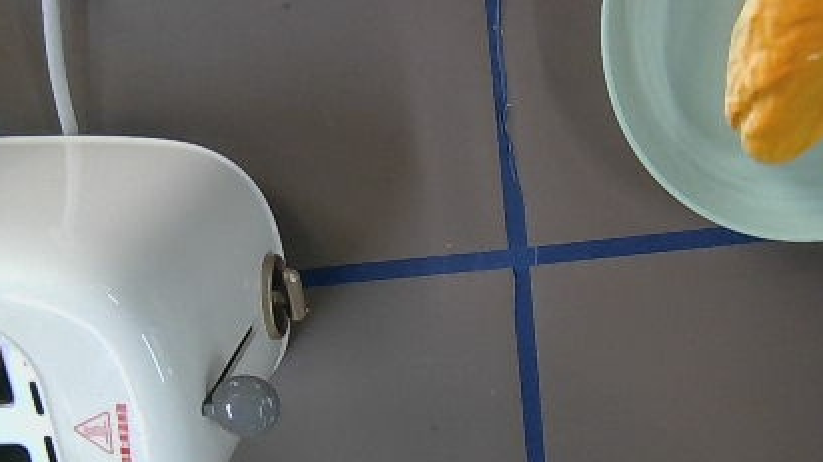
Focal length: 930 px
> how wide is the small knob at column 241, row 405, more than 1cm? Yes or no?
yes
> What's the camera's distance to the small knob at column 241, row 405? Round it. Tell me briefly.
From the viewpoint of this photo, the small knob at column 241, row 405 is 33cm away.
